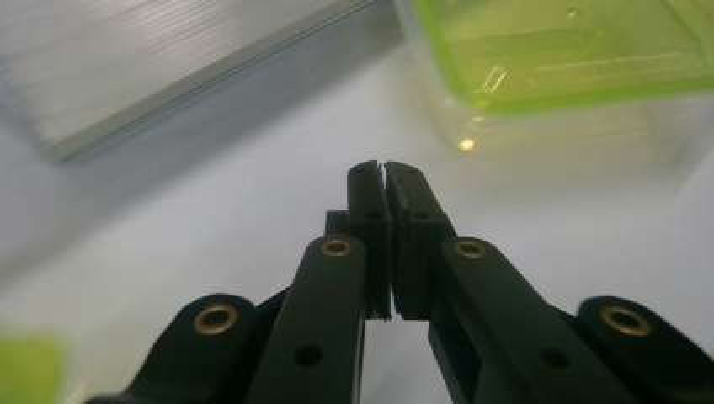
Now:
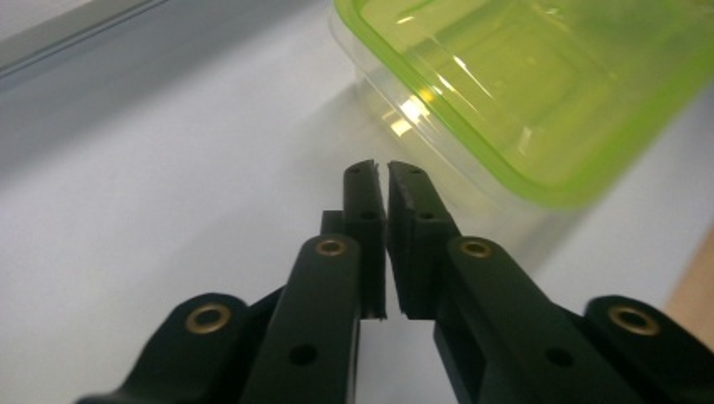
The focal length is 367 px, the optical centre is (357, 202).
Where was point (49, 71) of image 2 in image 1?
[178, 114]
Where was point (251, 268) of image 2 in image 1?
hidden
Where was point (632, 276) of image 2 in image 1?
[697, 302]
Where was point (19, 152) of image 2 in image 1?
[156, 177]
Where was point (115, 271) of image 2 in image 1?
[224, 273]
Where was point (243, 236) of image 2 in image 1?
hidden
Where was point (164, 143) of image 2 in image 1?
[262, 170]
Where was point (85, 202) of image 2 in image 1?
[202, 217]
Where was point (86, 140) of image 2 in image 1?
[204, 168]
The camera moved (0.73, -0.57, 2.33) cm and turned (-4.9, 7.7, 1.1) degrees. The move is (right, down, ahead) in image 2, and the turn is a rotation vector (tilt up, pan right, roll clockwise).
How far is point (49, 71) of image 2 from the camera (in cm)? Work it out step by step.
In image 1: (178, 114)
Lens distortion: small
With the camera's turn undone = (178, 114) rotated by (4.9, -7.7, -1.1) degrees = (104, 76)
Parallax in x = 104 − 49 = 55 px
Pixels from centre = 104 − 357 = -253 px
Depth = (focal length × move right − pixels from centre × move ahead) ÷ parallax = (367 × 0.73 − (-253) × 2.33) ÷ 55 = (267.91 − (-589.49)) ÷ 55 = 857.4 ÷ 55 = 15.6 cm
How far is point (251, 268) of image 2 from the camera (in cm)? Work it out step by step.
In image 1: hidden, so can't triangulate
Estimated depth ≈ 13.4 cm
